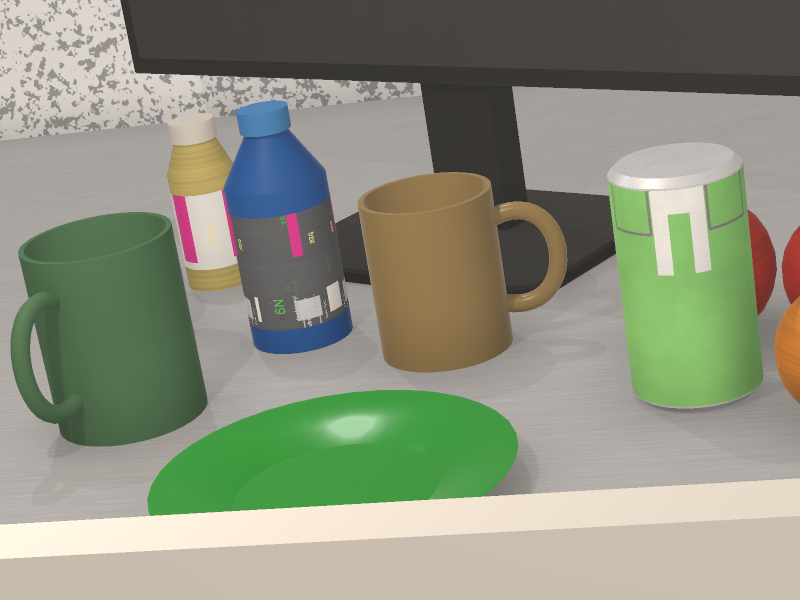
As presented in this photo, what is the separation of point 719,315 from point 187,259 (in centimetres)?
43.3

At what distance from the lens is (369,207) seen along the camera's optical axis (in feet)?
3.413

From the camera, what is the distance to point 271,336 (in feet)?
3.553

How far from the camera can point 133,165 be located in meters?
1.559

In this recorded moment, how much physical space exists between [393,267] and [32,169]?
67.8cm

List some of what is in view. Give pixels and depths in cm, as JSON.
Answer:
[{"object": "mug", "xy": [108, 330], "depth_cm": 97.1}, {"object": "can", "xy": [686, 276], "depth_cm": 89.0}]

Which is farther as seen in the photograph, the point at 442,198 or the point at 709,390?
the point at 442,198

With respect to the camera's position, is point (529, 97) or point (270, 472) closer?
point (270, 472)

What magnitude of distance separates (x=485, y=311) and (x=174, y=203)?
0.277 meters

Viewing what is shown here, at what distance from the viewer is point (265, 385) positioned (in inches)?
41.02

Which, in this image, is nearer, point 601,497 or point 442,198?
point 601,497

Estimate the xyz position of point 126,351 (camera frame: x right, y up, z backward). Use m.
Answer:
(-0.144, -0.027, -0.976)

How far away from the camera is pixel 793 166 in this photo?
1273 mm

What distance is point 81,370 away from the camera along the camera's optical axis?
981mm

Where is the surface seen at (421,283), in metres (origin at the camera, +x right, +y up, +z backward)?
(0.012, 0.009, -1.004)

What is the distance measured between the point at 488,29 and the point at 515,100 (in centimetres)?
42.5

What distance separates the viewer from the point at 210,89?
1.669 meters

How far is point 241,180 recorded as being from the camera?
1.058 m
